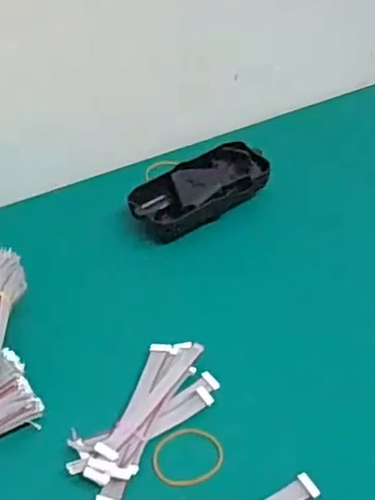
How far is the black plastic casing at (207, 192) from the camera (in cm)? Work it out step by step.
Edge pixels: (137, 221), (264, 157)
Actual size ≈ 11.1 cm
Size in pixels = sqrt((264 - 137)^2 + (221 - 157)^2) = 142 px
Focal length ≈ 640 px
Depth = focal length * actual size / size in pixels = 640 * 11.1 / 142 = 50.0 cm
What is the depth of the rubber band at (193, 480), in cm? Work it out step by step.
Edge pixels: (151, 457), (224, 457)
Actual size ≈ 4.0 cm
Size in pixels = 224 - 151 = 73 px
Depth = focal length * actual size / size in pixels = 640 * 4.0 / 73 = 35.1 cm
